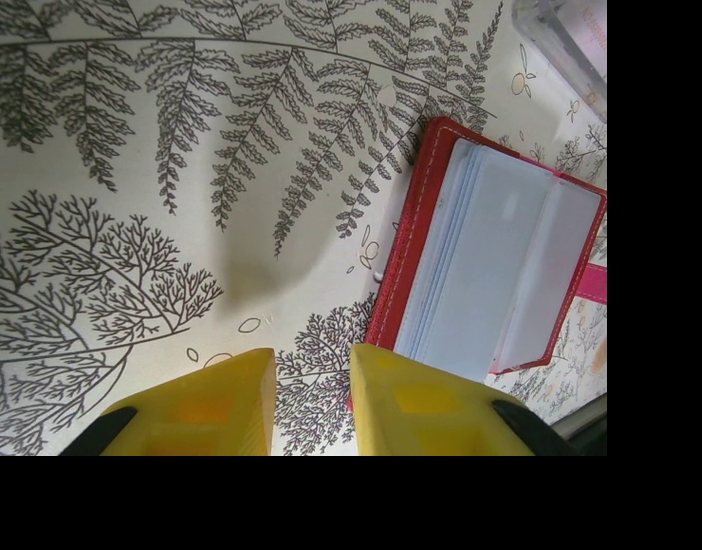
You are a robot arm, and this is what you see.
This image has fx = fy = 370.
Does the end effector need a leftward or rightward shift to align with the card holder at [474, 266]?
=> Right
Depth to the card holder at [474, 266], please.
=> 13.5 cm
